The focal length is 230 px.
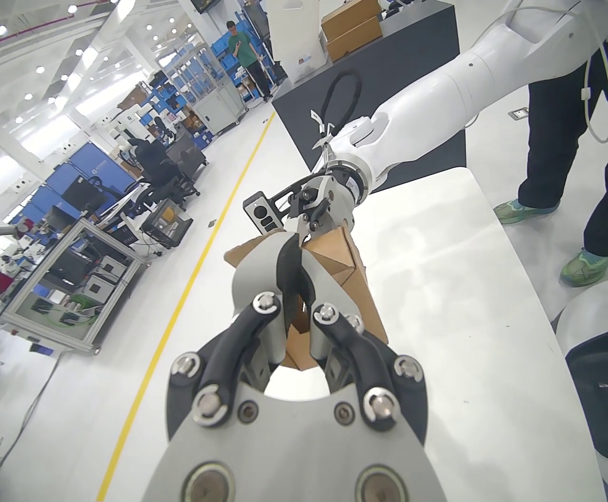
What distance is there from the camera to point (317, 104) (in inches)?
37.87

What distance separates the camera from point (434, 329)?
0.371 metres

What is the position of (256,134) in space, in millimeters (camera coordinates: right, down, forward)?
(-718, -2157, 4053)

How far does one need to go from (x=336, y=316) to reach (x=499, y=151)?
185.1 cm

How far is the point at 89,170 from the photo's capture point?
5471 millimetres

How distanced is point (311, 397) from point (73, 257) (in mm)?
3723

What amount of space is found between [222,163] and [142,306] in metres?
2.763

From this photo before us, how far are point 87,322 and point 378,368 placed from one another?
3.198 metres

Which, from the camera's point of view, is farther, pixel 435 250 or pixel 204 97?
pixel 204 97

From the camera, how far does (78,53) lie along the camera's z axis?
16.988 feet

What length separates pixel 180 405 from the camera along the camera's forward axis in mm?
65

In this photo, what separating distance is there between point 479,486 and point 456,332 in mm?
198

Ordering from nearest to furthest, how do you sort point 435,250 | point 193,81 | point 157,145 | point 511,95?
point 435,250
point 511,95
point 157,145
point 193,81

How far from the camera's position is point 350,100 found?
36.55 inches

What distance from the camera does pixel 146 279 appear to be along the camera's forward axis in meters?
2.696

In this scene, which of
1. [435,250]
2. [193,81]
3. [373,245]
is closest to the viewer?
[435,250]

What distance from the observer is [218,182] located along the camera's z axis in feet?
11.312

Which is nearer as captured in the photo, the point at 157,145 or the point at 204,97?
the point at 157,145

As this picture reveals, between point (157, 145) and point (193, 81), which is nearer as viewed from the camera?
point (157, 145)

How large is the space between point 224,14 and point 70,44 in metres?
3.993

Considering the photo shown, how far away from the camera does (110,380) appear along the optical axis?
1879mm

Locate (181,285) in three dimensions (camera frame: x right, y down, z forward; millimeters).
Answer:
(-1131, 315, 2205)

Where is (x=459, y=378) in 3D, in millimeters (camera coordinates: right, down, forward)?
(238, 182, 317)
